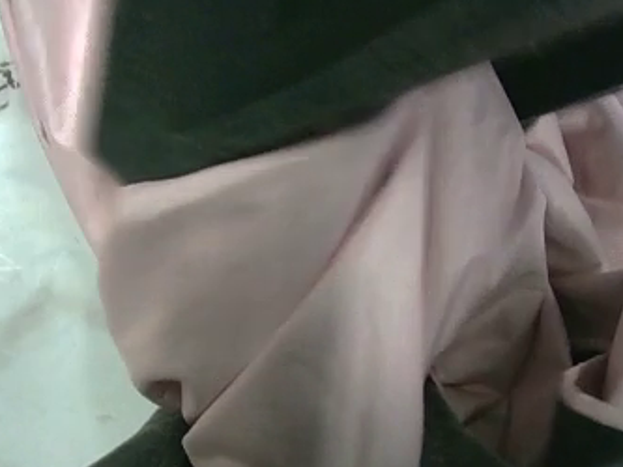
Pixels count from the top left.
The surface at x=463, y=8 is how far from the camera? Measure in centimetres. around 6.2 centimetres
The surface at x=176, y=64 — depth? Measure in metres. around 0.087 metres
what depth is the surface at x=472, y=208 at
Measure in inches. around 4.3 inches
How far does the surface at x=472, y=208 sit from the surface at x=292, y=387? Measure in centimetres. around 4.0 centimetres
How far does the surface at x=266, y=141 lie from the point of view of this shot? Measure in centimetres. around 8.5 centimetres
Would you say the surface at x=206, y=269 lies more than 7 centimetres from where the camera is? yes
